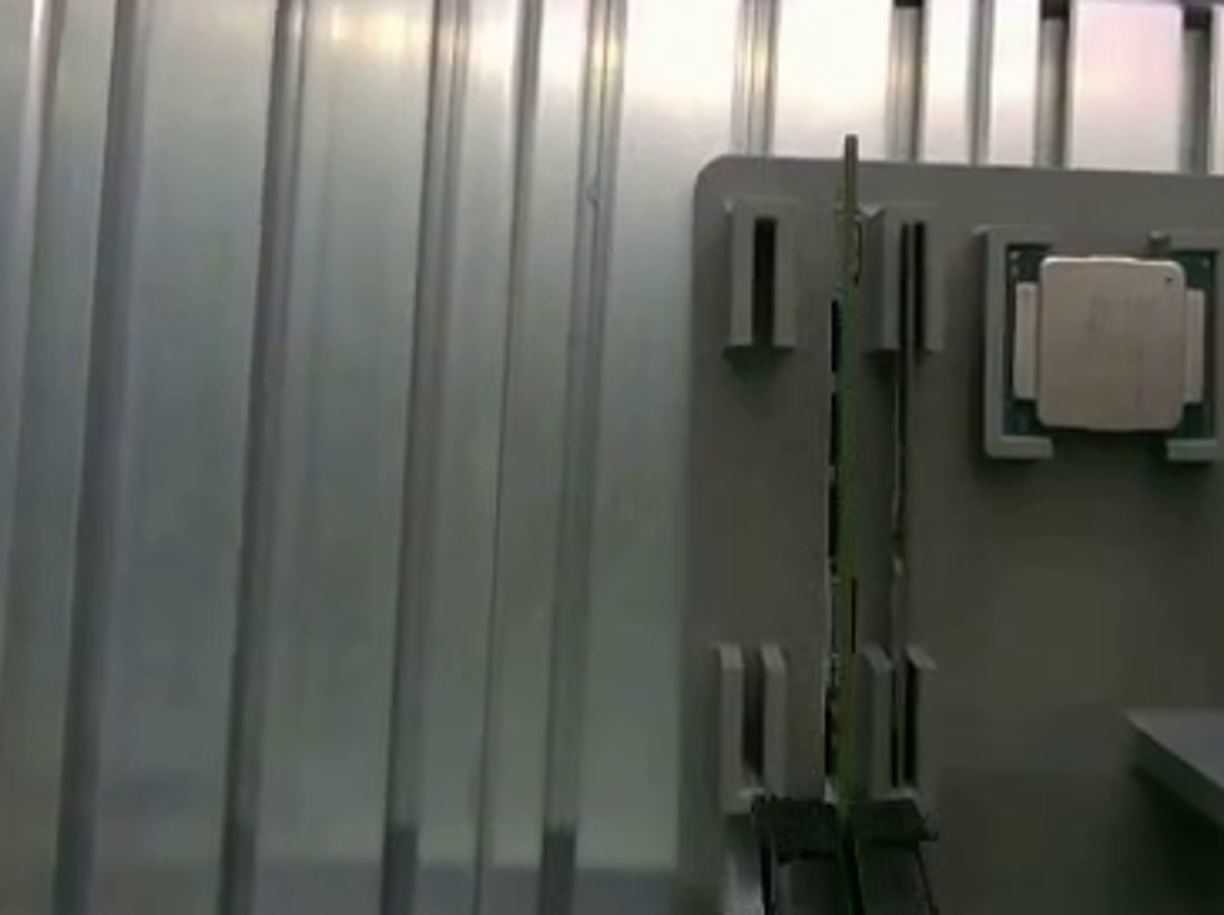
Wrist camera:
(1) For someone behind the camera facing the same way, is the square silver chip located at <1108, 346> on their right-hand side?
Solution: Yes.
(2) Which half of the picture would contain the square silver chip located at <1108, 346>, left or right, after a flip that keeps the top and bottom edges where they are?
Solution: Left.
